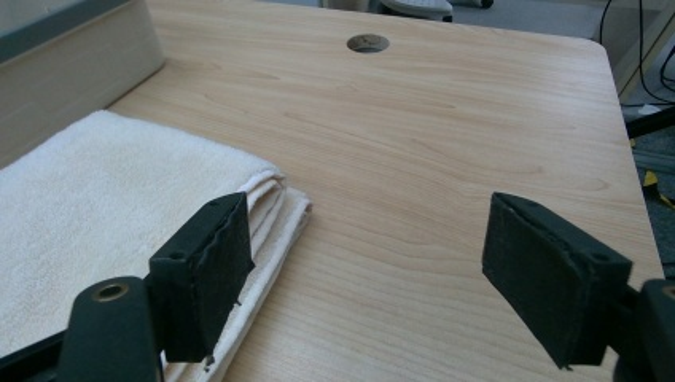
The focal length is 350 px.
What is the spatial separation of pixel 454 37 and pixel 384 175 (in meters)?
0.243

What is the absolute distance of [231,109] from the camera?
0.318 metres

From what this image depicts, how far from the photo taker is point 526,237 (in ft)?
0.259

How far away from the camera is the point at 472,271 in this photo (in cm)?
19.8

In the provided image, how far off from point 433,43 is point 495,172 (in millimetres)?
208

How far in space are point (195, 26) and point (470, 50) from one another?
1.136ft

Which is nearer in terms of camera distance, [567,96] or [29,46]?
[29,46]

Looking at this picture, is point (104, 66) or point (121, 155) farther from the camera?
point (104, 66)

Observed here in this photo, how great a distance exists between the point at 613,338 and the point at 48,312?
0.187 metres

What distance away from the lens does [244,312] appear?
0.165m

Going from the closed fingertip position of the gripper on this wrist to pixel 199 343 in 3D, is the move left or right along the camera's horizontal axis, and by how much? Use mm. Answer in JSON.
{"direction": "left", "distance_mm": 36}

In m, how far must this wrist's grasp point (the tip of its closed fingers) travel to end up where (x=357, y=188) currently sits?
0.133

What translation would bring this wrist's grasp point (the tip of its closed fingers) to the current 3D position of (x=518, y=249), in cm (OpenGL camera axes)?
(3.5, -0.5, 3.0)

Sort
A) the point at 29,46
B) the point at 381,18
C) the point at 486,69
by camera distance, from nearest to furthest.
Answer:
the point at 29,46 → the point at 486,69 → the point at 381,18

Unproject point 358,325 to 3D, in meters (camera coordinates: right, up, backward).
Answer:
(0.012, -0.070, -0.180)

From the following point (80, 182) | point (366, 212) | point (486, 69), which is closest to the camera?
point (80, 182)

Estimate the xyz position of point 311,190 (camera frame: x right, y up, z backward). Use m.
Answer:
(-0.018, 0.001, -0.246)

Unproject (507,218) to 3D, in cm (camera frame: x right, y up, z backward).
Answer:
(4.3, -0.7, -8.6)

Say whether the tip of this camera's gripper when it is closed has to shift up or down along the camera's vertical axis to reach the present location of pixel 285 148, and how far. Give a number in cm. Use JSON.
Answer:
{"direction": "up", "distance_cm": 4.3}

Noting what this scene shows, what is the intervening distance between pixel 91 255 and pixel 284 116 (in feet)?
0.612

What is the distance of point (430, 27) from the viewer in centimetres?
41.7

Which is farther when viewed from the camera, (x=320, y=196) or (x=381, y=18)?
(x=381, y=18)

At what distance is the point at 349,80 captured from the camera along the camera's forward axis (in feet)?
1.122

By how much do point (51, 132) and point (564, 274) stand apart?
0.362 m

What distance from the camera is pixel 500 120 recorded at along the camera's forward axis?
29.1cm

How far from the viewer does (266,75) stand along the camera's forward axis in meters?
0.356

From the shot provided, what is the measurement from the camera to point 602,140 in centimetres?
26.9
